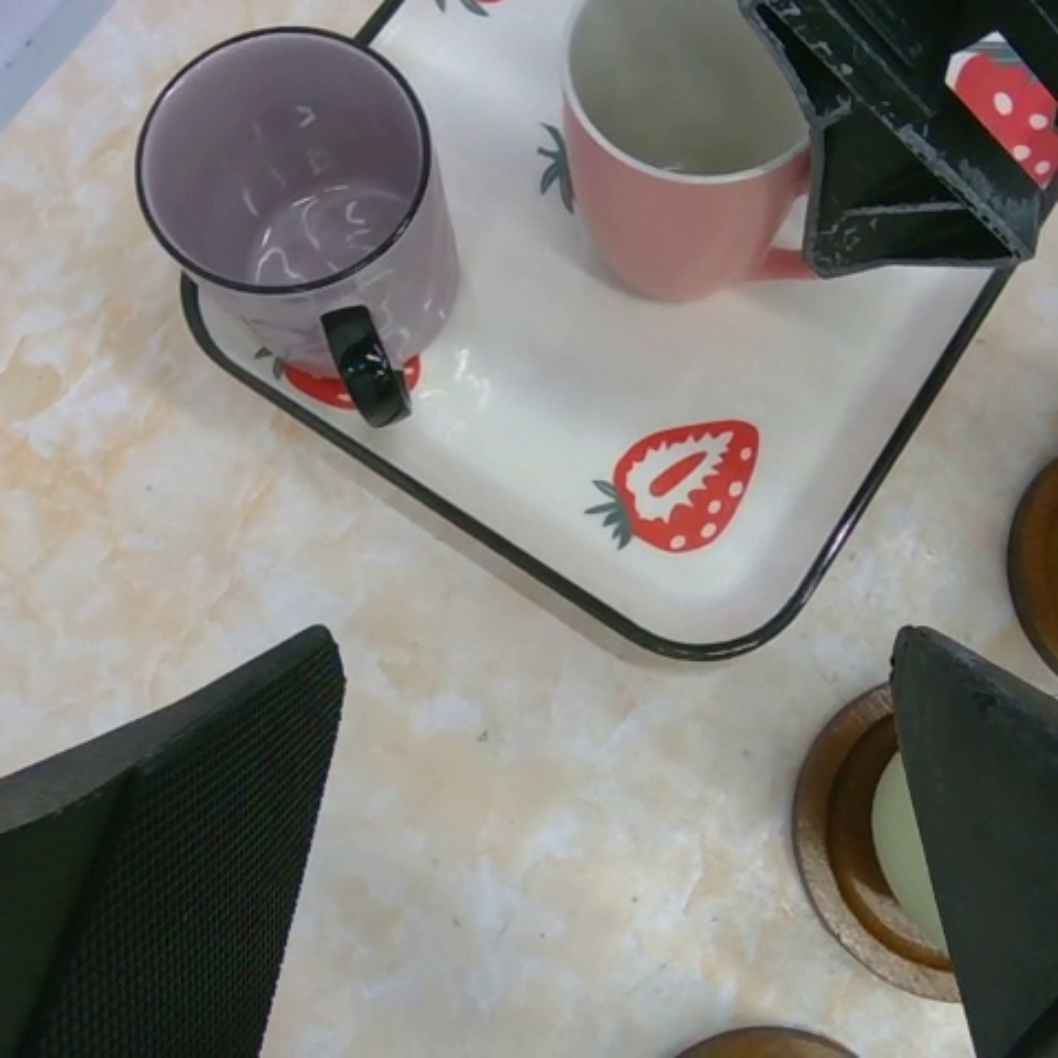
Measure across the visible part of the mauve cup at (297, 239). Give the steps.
True size: about 8.5 cm
Edges: (229, 311), (422, 109)
Size in pixels = sqrt((422 - 229)^2 + (311 - 109)^2) = 279 px
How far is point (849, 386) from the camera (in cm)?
36.3
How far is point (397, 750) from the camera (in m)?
0.34
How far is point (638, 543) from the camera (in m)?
0.35
